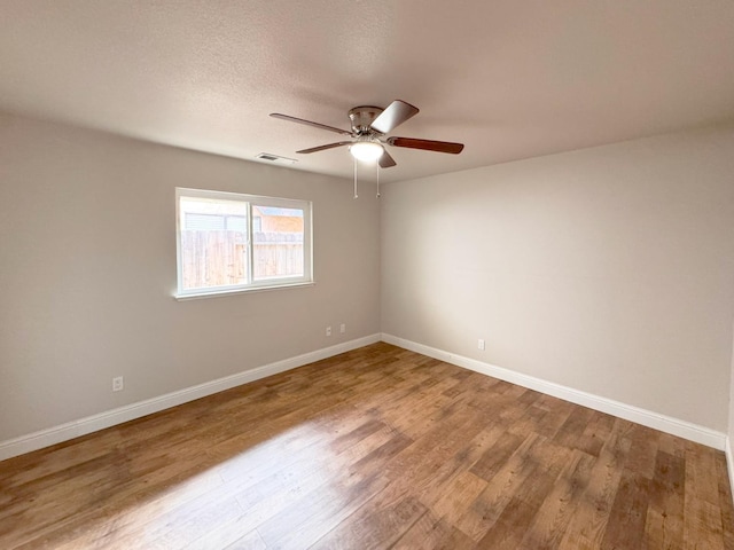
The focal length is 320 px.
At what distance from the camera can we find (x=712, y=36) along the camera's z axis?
1313 millimetres

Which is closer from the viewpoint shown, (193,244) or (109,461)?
(109,461)

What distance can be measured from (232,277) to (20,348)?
63.6 inches

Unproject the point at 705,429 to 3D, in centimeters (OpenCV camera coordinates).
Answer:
(256, 116, 242)

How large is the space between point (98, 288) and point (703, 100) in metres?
4.36

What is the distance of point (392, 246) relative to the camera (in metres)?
4.66

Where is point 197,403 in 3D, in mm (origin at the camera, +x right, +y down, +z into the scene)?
(-1603, 1223, 3037)

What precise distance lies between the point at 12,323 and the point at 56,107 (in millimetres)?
1513

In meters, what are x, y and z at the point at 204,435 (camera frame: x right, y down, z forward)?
(-1.28, 1.28, 2.54)

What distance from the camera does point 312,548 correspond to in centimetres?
159

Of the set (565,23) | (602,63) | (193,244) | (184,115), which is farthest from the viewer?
(193,244)

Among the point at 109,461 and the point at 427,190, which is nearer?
the point at 109,461

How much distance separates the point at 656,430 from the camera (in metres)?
2.60

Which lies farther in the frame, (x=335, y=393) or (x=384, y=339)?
(x=384, y=339)

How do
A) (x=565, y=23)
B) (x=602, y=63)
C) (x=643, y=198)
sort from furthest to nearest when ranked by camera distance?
(x=643, y=198) > (x=602, y=63) > (x=565, y=23)

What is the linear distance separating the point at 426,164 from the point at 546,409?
269 cm

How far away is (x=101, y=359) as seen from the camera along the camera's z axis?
2.60 metres

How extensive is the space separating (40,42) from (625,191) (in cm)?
382

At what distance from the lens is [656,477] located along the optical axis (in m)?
2.08

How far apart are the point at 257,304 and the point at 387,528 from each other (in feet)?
8.21

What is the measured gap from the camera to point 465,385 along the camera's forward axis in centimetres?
343

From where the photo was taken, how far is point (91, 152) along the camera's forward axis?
2.48 meters

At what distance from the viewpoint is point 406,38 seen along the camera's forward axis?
135 cm
